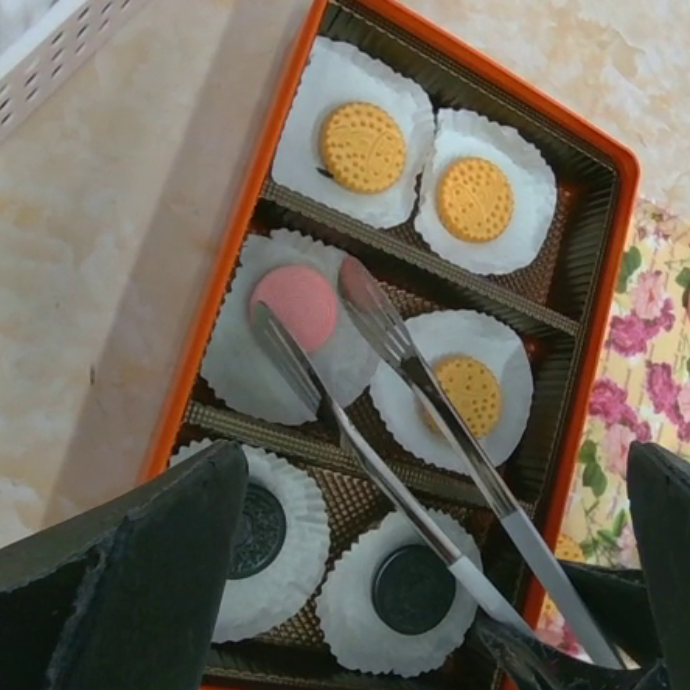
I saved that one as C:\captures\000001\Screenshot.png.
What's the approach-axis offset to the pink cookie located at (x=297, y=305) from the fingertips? 6.4 inches
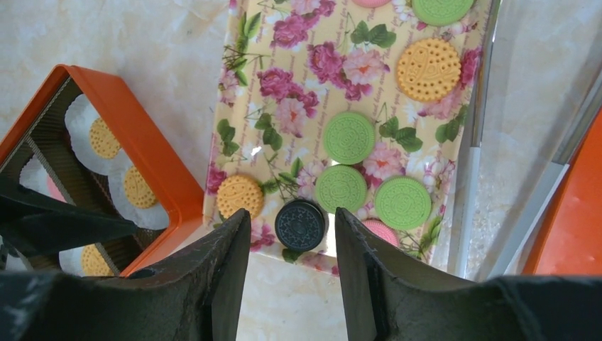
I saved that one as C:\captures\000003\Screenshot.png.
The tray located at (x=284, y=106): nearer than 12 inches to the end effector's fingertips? Yep
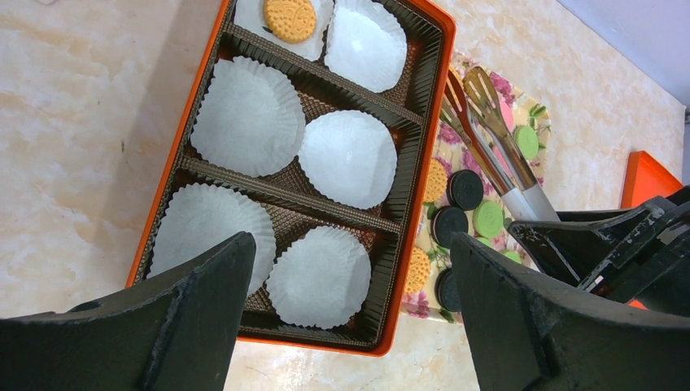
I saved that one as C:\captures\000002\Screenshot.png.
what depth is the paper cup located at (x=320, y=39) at 12.9 inches
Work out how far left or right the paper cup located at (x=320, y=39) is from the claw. 1.1 inches left
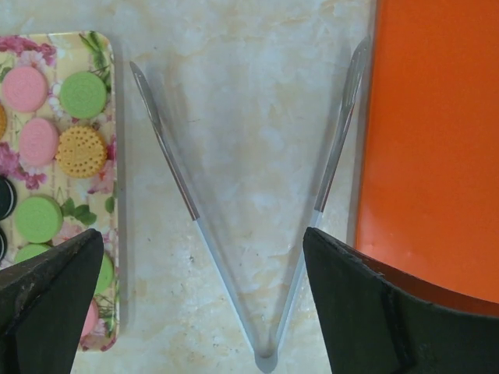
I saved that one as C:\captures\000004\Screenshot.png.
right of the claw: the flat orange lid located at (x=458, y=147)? Yep
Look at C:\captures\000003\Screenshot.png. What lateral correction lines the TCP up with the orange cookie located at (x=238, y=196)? 2.2 inches left
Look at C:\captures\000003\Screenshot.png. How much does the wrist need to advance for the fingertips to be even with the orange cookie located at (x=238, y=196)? 3.6 inches
